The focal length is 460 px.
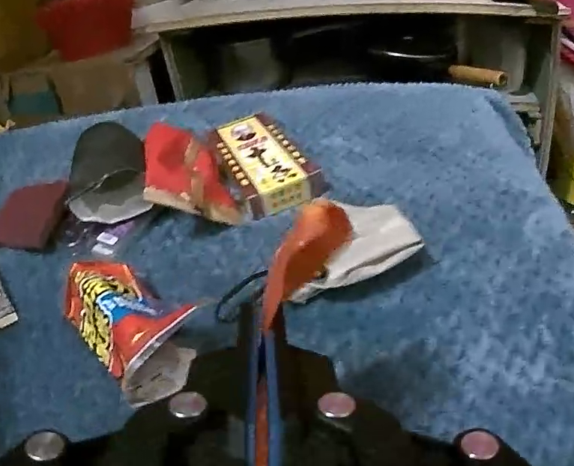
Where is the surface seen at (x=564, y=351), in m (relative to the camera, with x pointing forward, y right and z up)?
(0.202, 0.143, -0.064)

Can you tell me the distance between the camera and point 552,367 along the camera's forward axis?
0.645 feet

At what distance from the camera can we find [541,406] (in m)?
0.182

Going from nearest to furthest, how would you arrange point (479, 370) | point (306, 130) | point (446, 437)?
point (446, 437), point (479, 370), point (306, 130)

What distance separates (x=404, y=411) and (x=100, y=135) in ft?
0.956

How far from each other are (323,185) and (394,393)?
186mm

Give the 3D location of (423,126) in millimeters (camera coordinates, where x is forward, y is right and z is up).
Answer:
(396, 124, 93)

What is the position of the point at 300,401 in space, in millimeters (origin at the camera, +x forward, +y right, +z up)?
(85, 3, -33)

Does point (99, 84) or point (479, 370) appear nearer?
point (479, 370)

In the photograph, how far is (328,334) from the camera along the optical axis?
0.794 feet

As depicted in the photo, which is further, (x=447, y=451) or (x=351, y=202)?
(x=351, y=202)

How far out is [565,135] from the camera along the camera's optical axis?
96.8 cm

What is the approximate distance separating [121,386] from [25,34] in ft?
3.210

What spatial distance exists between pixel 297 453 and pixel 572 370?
187mm

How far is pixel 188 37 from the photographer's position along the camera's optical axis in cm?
85.1

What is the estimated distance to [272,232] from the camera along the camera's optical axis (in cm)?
32.1

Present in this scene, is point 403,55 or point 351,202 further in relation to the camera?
point 403,55

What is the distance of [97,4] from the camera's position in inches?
29.00

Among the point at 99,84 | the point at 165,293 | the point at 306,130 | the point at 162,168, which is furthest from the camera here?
the point at 99,84

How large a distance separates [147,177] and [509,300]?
241mm

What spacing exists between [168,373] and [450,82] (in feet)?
2.321

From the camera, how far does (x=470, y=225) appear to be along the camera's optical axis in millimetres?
288

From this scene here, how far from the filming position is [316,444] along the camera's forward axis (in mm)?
76
